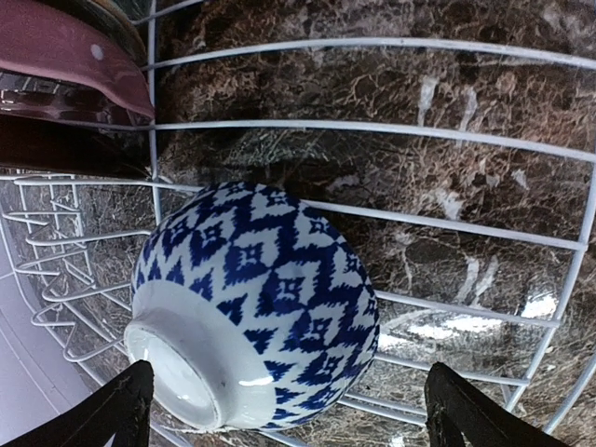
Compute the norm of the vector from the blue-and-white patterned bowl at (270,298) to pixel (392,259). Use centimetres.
Around 6.7 cm.
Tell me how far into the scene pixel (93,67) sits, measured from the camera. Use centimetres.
Around 7.8 cm.
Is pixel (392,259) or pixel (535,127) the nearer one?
Pixel (535,127).
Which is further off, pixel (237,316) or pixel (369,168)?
Pixel (369,168).
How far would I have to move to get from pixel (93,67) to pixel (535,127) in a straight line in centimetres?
Around 15.3 cm.
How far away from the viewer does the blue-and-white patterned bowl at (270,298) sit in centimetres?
Around 9.2 cm.
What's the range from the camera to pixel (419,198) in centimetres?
Around 12.1 cm.
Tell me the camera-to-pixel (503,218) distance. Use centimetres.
Around 10.7 cm.
